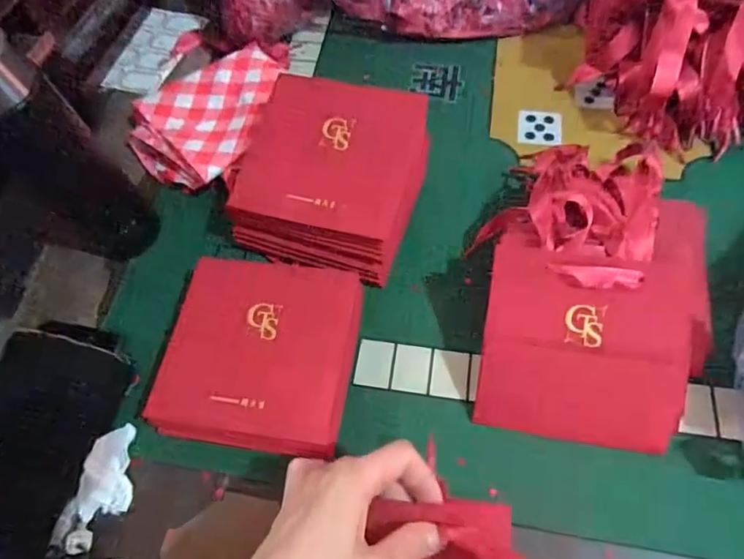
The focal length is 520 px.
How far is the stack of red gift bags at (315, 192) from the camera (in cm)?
46.8
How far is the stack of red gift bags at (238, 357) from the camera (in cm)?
42.2
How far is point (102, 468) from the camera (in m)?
0.387
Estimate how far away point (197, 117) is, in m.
0.531
